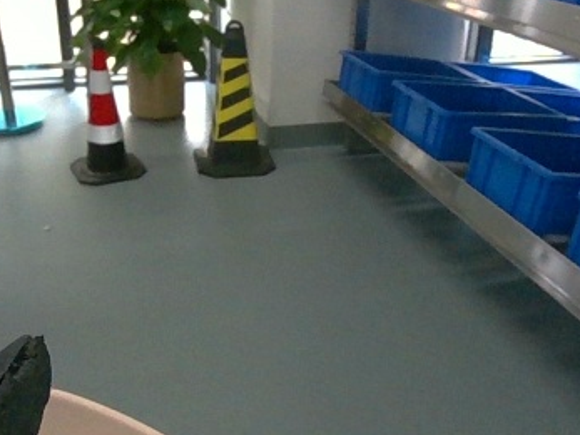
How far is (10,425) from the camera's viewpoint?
0.285 feet

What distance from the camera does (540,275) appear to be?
1.70 meters

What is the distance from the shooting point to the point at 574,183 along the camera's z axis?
5.548 ft

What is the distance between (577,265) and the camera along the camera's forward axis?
1.60 metres

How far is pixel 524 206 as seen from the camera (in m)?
1.80

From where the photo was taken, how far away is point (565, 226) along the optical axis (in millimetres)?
1741

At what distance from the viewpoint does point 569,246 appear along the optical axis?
163.2cm

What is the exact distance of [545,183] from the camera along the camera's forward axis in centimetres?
170.6

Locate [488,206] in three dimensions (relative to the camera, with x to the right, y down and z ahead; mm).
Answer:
(550, -31, 1887)

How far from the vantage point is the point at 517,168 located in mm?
1813

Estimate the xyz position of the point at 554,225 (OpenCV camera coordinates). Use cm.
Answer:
(67.1, 1.8, 174.1)
